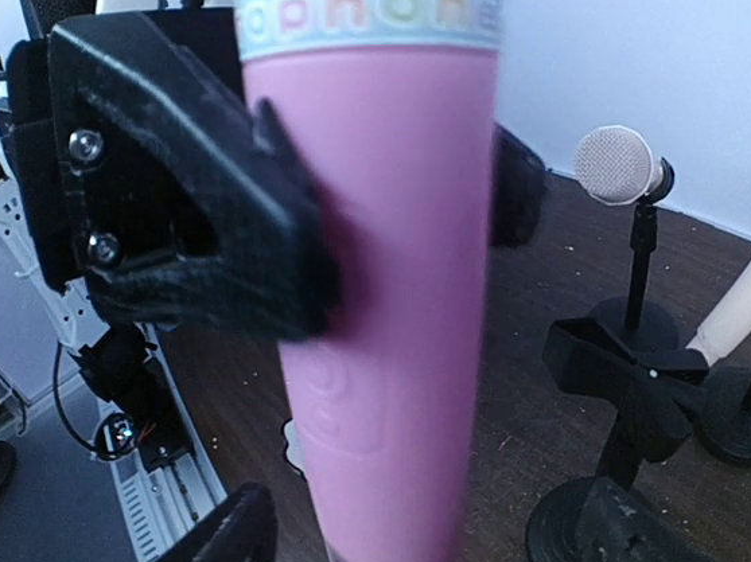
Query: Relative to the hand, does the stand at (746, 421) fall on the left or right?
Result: right
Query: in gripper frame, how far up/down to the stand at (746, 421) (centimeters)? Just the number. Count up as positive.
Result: -18
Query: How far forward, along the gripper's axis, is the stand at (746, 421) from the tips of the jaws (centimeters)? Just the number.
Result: 18
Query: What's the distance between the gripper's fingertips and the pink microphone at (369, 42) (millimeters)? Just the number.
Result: 92
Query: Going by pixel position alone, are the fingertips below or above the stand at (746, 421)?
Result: below
